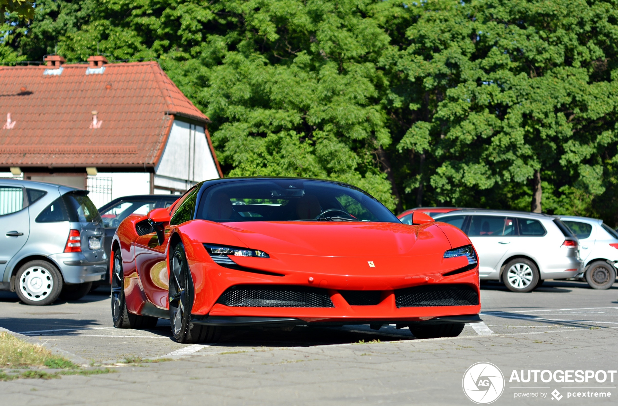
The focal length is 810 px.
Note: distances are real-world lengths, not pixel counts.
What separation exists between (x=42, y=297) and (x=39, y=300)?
60mm

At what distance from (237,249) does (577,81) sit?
31.4m

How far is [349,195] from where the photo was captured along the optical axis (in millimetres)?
7348

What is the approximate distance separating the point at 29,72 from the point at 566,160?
83.4ft

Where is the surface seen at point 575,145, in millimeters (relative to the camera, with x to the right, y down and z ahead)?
(11615, -2513, 35438)

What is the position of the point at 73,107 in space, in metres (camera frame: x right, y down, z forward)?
(-10.48, -4.24, 36.16)

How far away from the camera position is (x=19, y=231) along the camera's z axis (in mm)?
12078

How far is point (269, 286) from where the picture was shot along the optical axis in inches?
230

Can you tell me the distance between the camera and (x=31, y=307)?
38.6 ft

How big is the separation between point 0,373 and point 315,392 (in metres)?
1.95

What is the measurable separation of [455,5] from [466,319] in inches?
1273

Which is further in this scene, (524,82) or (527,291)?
(524,82)

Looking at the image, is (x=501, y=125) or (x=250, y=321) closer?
(x=250, y=321)

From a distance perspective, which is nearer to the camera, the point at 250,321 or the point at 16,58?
the point at 250,321

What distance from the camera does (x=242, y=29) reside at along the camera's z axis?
142 feet

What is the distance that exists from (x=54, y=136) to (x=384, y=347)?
1240 inches

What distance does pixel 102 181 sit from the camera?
110ft

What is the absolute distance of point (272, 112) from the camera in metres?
37.0

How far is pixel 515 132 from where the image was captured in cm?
3450

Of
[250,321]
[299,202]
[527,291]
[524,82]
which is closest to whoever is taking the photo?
[250,321]

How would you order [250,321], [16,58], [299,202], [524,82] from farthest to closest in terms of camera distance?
[16,58] → [524,82] → [299,202] → [250,321]

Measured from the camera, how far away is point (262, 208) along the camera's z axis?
6926mm

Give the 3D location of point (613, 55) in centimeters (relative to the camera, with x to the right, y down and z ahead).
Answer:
(1339, -649, 3581)
